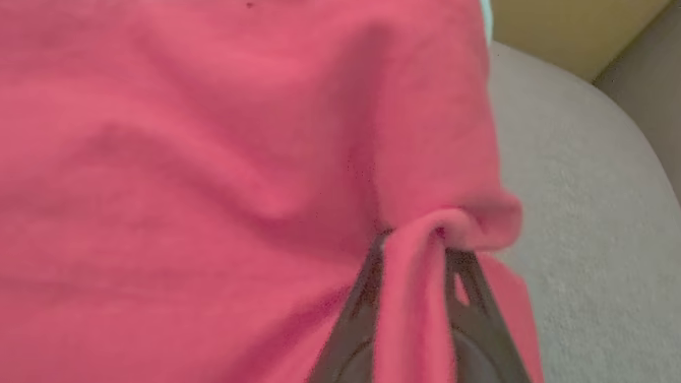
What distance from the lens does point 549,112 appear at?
1.167 feet

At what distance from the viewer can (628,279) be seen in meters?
0.280

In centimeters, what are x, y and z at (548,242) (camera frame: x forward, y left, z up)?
(26.8, -11.6, -2.8)

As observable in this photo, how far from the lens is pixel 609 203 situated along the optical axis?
0.314 m

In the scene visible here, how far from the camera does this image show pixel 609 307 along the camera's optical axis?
261 millimetres

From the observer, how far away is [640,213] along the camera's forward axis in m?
0.323

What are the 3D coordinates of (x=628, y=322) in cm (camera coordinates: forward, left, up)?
(26.2, -16.3, -7.5)

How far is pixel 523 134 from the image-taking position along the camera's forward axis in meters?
0.322

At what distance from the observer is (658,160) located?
38.6cm

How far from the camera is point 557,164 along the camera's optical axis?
0.317 meters

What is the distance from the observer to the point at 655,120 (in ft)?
1.391
